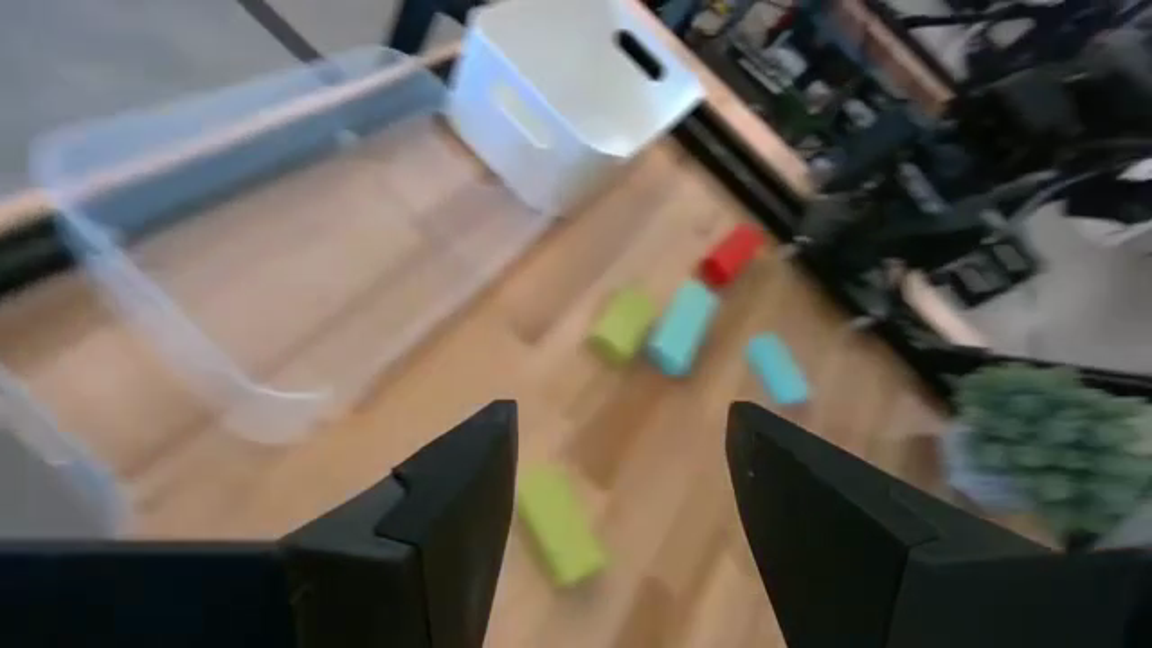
With depth measured from the camera, does `depth(the red block at (722, 267)) < depth(the yellow-green block at (553, 515))` hold?
(1) no
(2) yes
Answer: (1)
Lowering the maximum range of a depth filter until one of the red block at (722, 267) or the yellow-green block at (553, 515) is dropped, which goes first?
(1) the red block
(2) the yellow-green block
Answer: (1)
